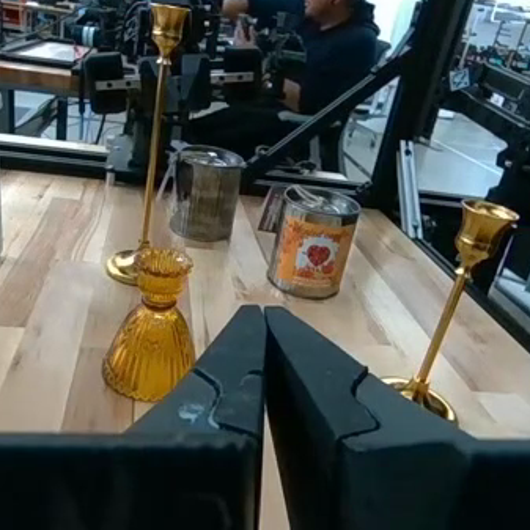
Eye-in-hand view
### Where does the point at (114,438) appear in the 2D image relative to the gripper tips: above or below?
Below

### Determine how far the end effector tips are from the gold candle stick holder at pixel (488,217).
24 centimeters

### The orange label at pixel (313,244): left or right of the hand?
Right

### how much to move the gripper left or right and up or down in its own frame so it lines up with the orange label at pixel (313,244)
8 centimeters to the right; 11 centimeters down

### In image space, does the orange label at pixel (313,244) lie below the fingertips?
No

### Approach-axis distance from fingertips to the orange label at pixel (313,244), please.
36 centimeters

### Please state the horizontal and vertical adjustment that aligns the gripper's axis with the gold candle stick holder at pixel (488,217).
15 centimeters to the right; 3 centimeters down

